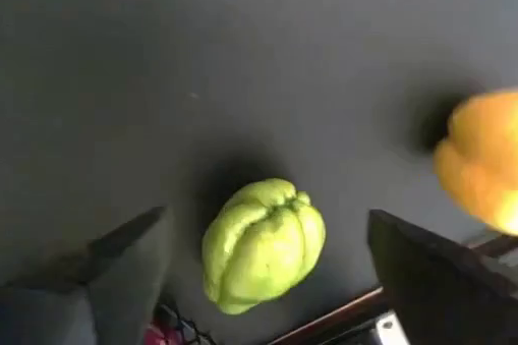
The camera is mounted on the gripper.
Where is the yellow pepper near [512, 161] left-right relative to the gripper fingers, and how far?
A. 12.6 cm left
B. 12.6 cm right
B.
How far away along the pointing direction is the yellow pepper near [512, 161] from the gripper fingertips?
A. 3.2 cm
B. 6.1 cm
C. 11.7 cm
B.
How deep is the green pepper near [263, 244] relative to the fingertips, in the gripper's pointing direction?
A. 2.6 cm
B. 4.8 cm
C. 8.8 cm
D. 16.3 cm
A.
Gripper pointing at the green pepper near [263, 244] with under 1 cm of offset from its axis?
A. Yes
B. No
B.
